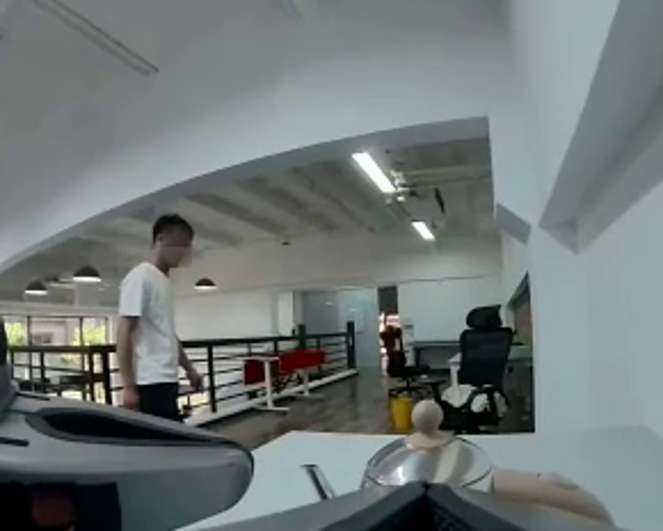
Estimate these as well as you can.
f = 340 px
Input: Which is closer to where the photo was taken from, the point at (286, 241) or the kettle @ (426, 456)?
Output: The kettle @ (426, 456) is closer.
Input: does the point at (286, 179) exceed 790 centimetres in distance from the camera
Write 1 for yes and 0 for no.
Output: 0
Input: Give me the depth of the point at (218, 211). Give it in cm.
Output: The camera is 566.6 centimetres from the point at (218, 211).
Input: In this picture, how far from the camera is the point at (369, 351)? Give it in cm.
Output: 501.6 centimetres or so.
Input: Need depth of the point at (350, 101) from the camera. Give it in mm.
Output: 1971 millimetres or so.
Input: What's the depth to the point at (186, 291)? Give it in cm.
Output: Approximately 623.2 centimetres.
